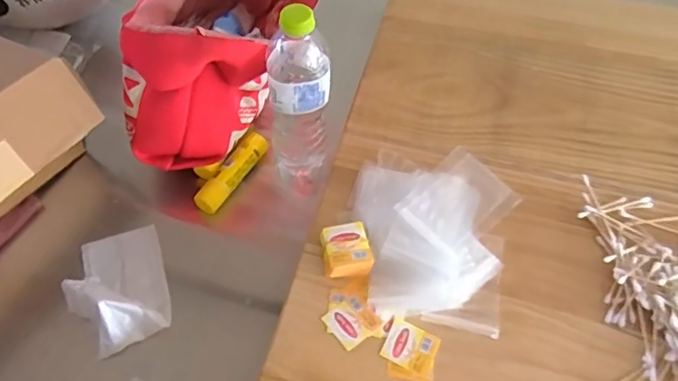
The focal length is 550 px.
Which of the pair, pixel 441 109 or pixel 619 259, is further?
pixel 441 109

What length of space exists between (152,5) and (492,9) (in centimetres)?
48.4

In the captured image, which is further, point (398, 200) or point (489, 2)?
point (489, 2)

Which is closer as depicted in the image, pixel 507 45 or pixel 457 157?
pixel 457 157

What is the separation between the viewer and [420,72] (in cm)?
69.5

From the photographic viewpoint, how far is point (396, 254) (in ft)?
1.759

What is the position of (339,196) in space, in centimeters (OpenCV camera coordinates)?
(-0.1, 0.6, 59.3)

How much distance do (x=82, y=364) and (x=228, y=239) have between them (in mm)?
233

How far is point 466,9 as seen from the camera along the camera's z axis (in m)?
0.799

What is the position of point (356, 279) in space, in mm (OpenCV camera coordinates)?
(15, 84, 535)

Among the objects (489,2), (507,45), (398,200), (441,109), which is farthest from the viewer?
(489,2)

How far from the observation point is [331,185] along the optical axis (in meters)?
0.598

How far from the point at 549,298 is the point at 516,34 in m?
0.383

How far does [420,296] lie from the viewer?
20.64 inches

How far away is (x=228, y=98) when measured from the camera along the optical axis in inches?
23.25

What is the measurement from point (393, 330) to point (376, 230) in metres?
0.095

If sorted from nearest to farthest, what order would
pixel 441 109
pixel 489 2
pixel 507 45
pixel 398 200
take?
pixel 398 200, pixel 441 109, pixel 507 45, pixel 489 2

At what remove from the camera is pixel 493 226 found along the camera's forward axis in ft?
1.817

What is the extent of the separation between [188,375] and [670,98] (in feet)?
2.064

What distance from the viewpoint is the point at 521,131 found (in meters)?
0.653

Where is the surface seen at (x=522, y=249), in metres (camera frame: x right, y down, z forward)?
(0.174, 0.056, 0.559)

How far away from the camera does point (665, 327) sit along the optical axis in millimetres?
517

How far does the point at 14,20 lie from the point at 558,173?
71.3cm
